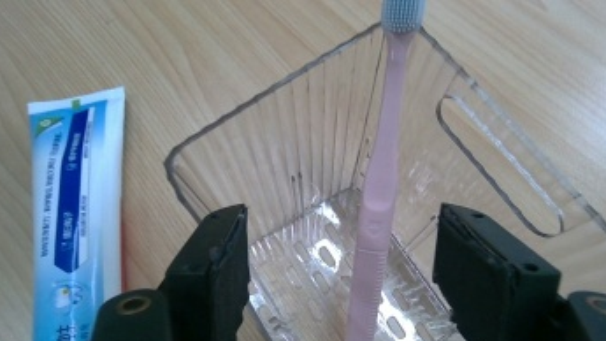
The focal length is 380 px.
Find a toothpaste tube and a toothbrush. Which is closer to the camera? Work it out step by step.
Toothpaste tube: at (76, 125), depth ~ 22.4 cm
Toothbrush: at (371, 222), depth ~ 13.9 cm
Comparison: 13.9 < 22.4
Answer: toothbrush
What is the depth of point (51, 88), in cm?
25.0
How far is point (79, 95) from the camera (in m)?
0.25
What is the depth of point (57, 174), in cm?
20.1
